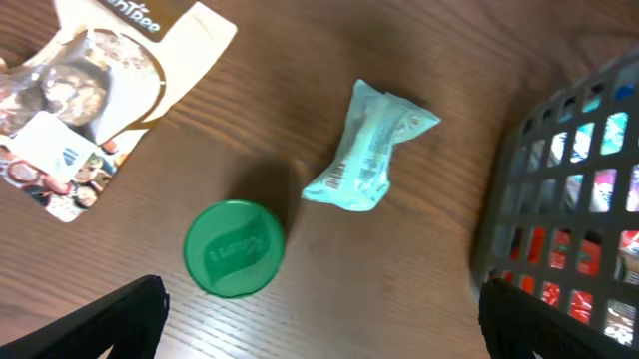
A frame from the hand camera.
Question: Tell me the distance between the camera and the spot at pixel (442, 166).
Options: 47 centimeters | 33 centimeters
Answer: 33 centimeters

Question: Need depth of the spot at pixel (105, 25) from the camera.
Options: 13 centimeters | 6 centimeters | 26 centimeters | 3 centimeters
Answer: 26 centimeters

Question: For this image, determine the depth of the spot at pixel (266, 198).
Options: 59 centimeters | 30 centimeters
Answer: 30 centimeters

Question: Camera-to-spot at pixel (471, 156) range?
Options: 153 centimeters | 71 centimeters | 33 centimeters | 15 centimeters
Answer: 33 centimeters

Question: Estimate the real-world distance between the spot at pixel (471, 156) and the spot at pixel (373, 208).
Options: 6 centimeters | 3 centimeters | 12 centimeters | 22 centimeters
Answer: 12 centimeters

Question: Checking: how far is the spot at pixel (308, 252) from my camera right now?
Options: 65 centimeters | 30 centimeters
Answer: 30 centimeters

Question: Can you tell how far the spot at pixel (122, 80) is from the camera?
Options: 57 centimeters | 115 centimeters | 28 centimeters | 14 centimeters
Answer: 28 centimeters

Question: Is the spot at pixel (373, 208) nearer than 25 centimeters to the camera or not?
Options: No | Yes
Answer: No

